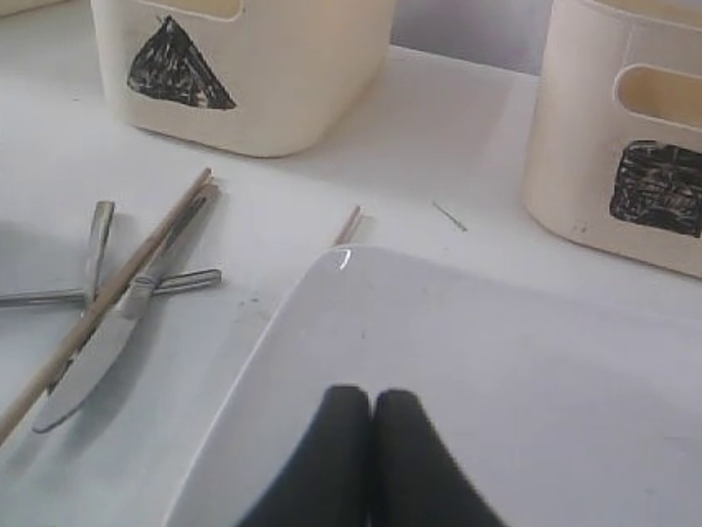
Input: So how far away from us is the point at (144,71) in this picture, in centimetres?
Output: Roughly 52.9 centimetres.
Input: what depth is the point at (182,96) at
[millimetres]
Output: Roughly 531 millimetres.
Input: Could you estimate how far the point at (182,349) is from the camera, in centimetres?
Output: Roughly 38.6 centimetres.
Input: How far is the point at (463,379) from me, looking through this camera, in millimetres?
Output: Roughly 383 millimetres.
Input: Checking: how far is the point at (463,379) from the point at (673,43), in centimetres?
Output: Roughly 18.1 centimetres.
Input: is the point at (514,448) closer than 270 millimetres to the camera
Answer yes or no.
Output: No.
